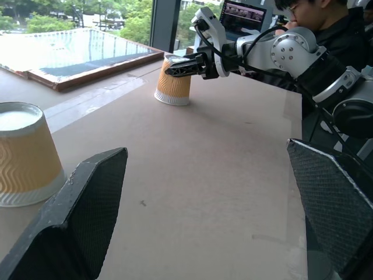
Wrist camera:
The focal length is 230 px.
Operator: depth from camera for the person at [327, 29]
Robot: The person at [327, 29] lies at roughly 834 mm from the camera.
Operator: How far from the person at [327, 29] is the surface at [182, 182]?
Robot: A string stretched from the surface at [182, 182] to the person at [327, 29] would measure 880 mm.
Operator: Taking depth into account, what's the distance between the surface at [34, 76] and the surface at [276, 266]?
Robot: A string stretched from the surface at [34, 76] to the surface at [276, 266] would measure 529 mm.
